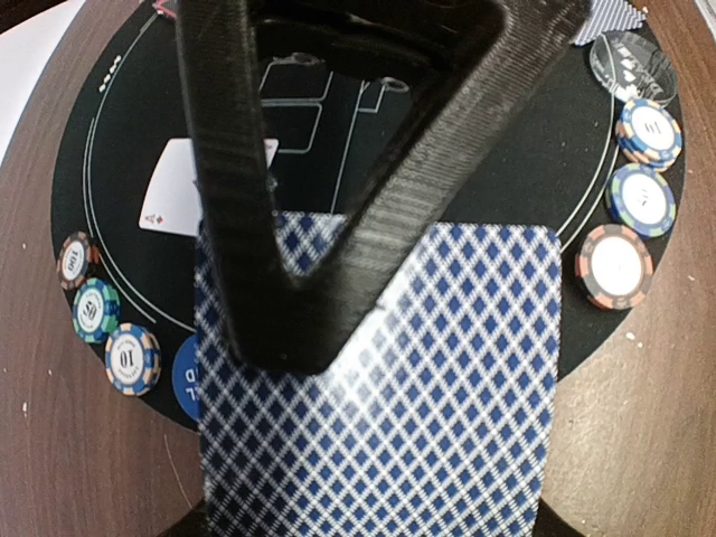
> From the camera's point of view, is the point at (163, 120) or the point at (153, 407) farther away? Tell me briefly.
The point at (163, 120), it's more distant.
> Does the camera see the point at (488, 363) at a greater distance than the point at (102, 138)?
Nope
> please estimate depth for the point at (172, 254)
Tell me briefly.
19.6 centimeters from the camera.
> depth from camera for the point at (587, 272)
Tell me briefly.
Looks like 14.7 centimeters.
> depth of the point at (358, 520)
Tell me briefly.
Estimated at 5.1 centimeters.
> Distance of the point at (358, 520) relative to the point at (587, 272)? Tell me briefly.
Looks like 14.4 centimeters.
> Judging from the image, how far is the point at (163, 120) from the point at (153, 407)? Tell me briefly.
I'd say 18.9 centimeters.
